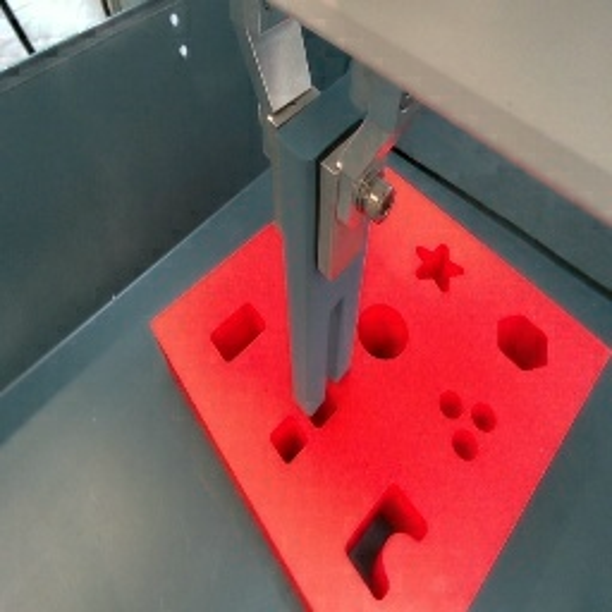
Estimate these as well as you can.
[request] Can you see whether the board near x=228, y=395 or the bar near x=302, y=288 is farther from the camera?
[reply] The farther one is the board.
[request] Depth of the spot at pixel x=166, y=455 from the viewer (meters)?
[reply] Its depth is about 0.273 m.
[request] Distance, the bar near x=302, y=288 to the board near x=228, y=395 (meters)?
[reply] They're about 0.107 m apart.
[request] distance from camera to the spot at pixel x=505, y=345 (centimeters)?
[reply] Around 28.0 cm.
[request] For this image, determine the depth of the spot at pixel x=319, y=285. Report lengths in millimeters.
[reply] 160 mm, roughly.
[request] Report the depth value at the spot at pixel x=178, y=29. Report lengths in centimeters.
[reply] About 31.3 cm from the camera.
